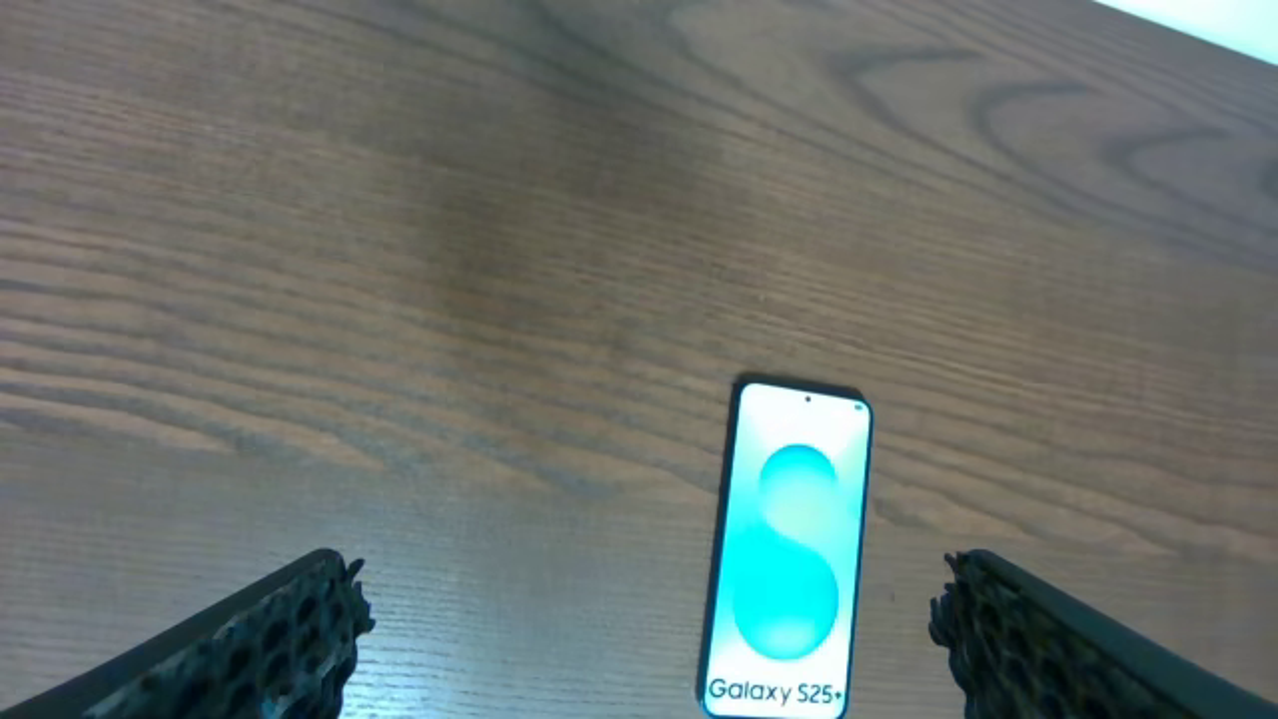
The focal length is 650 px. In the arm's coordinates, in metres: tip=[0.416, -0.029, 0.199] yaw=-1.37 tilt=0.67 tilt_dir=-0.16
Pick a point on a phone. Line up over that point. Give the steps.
Phone: at (779, 632)
Where the gripper would land: (515, 506)
Gap right in the picture ≈ 0.124 m
Gap up in the picture ≈ -0.058 m
Picture right, in the arm's axes = (cos(yaw), sin(yaw)) = (cos(-1.37), sin(-1.37)) = (0.199, -0.980)
Picture up, in the arm's axes = (-sin(yaw), cos(yaw)) = (0.980, 0.199)
Move = gap right × picture right + gap up × picture up = 0.124 × (0.199, -0.980) + (-0.058) × (0.980, 0.199) = (-0.032, -0.133) m
Target = tip + move = (0.416, -0.029) + (-0.032, -0.133) = (0.384, -0.162) m
Distance to move = √((-0.032)² + (-0.133)²) = 0.137 m
Already lined up (within 0.02 m)? 0.137 ≥ 0.02, so no
